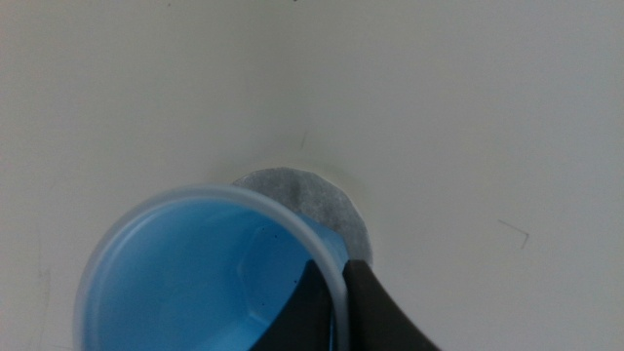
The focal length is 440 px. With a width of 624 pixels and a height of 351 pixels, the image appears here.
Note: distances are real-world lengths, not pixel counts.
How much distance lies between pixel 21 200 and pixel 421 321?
21.3 cm

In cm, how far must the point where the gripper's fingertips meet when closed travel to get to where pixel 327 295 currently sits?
2.4

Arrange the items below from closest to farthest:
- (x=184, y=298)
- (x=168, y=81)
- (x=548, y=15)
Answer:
(x=184, y=298) → (x=548, y=15) → (x=168, y=81)

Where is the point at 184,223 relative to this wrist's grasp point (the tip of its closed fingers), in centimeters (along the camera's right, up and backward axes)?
(-5.7, 1.2, -5.6)

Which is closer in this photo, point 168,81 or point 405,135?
point 405,135

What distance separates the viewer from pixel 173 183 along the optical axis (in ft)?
0.71

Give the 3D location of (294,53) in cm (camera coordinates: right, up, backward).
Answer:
(-0.8, 5.8, -20.9)

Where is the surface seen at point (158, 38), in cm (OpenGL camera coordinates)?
(-7.8, 6.9, -22.5)

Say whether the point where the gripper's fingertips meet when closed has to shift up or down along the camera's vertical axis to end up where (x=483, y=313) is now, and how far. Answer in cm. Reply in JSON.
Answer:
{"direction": "down", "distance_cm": 2.7}

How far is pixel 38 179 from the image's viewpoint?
0.770 ft

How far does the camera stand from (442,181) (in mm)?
191

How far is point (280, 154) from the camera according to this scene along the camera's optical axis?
0.680 ft

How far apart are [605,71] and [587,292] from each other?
0.09 m

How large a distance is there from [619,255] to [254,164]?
0.519 feet

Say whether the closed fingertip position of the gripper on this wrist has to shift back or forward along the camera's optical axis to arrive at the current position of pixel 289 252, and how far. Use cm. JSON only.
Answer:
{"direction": "forward", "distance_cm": 7.7}

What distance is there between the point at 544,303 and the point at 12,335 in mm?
261

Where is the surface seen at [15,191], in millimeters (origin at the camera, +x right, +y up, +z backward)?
(-159, -9, -237)

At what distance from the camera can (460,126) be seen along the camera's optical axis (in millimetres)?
191

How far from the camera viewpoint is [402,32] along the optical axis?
0.653ft

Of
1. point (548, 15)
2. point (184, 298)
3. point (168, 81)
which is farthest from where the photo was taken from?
point (168, 81)

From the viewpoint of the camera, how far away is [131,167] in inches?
8.80

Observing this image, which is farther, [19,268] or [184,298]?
[19,268]

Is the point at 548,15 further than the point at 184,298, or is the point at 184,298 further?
the point at 548,15

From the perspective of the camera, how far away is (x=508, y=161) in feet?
0.61

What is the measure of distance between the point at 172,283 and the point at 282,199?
0.203ft

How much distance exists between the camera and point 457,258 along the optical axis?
0.19 meters

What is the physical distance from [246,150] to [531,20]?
0.14m
